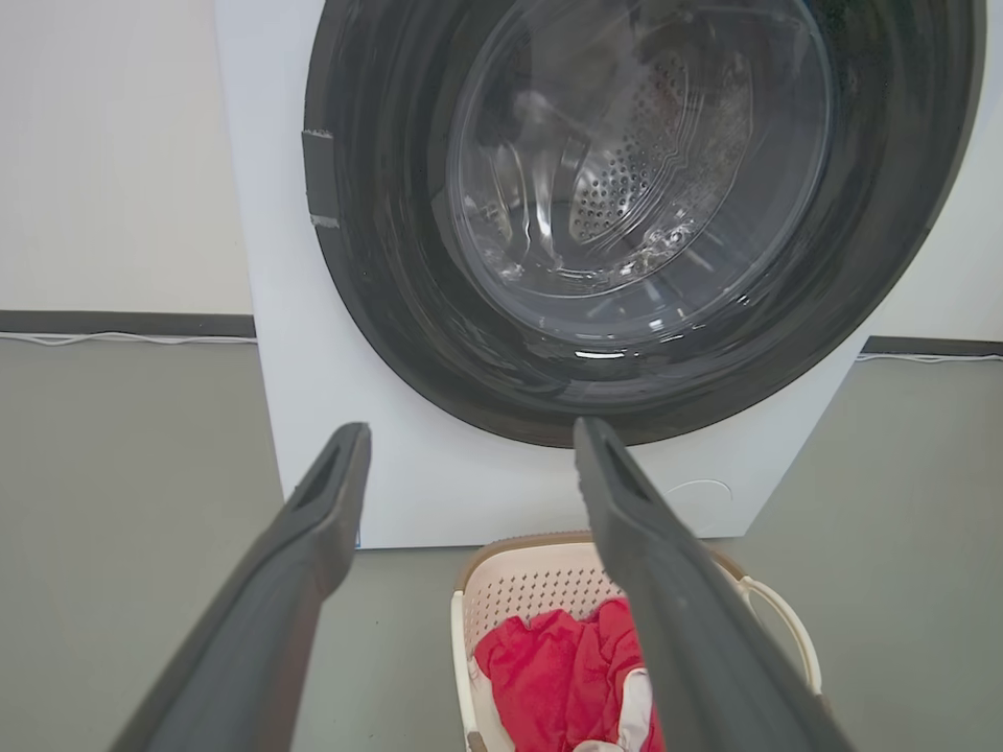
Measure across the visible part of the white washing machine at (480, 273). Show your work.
Real span ≈ 53.8 cm
Edges: (251, 273), (900, 273)
Apparent span = 900 - 251 = 649 px
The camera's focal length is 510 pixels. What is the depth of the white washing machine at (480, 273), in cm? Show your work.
Depth = focal length * real span / apparent span = 510 * 53.8 / 649 = 42.3 cm
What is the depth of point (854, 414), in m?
0.98
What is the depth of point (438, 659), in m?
0.54
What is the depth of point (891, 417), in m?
0.98
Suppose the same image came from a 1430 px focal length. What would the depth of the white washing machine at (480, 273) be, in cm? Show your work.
Depth = focal length * real span / apparent span = 1430 * 53.8 / 649 = 118.5 cm
